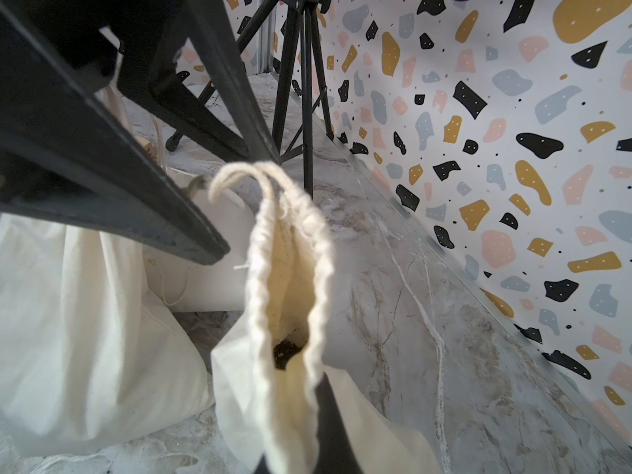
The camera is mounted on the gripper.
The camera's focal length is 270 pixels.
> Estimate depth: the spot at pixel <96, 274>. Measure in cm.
Around 17.3 cm.
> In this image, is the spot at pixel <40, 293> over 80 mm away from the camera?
Yes.
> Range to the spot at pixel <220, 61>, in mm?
Around 90 mm.
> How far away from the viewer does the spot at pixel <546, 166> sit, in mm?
Around 351 mm.
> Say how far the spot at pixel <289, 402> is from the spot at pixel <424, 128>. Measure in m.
Around 0.486 m.
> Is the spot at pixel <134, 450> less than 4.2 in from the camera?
No.
